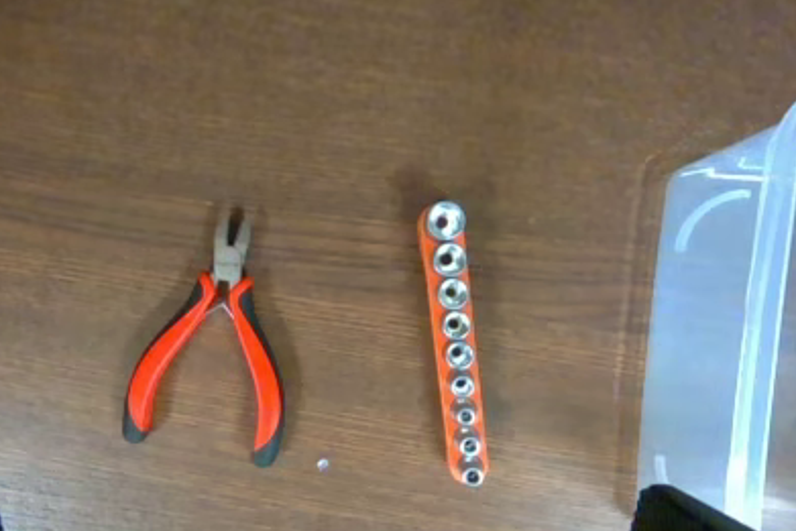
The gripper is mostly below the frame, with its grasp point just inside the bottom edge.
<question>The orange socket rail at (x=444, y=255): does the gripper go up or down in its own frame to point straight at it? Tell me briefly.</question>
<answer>The gripper should go down.</answer>
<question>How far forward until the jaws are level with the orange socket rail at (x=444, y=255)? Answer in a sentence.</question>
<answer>The approach depth from the fingertips to the orange socket rail at (x=444, y=255) is about 0.184 metres.</answer>
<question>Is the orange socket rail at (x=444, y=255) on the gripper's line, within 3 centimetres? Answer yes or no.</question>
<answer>No</answer>
